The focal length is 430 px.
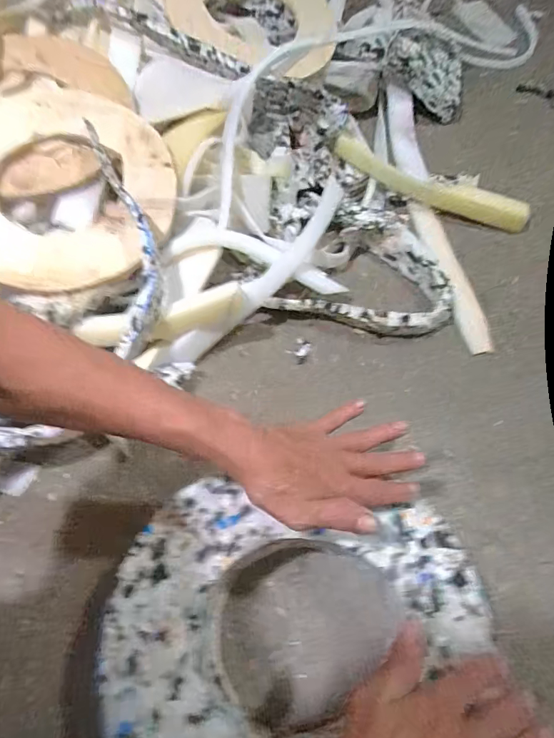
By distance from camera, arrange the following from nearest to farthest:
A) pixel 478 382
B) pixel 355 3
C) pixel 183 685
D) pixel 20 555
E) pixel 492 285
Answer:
pixel 183 685 → pixel 20 555 → pixel 478 382 → pixel 492 285 → pixel 355 3

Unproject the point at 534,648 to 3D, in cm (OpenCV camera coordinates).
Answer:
(24.3, 26.4, 40.5)

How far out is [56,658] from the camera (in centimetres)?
42.5

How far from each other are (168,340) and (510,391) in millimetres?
436

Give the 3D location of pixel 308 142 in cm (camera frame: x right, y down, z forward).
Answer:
(5.3, -37.7, 71.2)

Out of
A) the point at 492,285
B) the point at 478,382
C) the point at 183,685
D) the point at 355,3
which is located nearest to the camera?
the point at 183,685

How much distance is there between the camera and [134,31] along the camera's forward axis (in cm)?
68.8

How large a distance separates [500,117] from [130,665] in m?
1.012

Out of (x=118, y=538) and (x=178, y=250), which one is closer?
(x=118, y=538)

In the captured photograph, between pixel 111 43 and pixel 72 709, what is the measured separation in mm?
930

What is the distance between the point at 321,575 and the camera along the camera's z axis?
1.454 ft

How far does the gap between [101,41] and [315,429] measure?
777 mm

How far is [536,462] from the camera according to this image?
19.38 inches

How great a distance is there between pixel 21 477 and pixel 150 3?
0.823 meters

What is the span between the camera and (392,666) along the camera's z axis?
27.8 centimetres

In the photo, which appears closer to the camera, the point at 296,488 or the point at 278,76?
the point at 296,488

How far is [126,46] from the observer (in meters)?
0.717

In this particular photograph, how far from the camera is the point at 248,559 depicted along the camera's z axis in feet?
1.472

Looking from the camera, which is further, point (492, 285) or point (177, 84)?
point (177, 84)

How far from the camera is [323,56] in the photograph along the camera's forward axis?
69.3cm

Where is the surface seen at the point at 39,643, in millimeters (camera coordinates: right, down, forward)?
(-240, 277, 433)

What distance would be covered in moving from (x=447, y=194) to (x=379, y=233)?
0.156 m

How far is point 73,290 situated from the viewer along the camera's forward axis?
1.780 ft
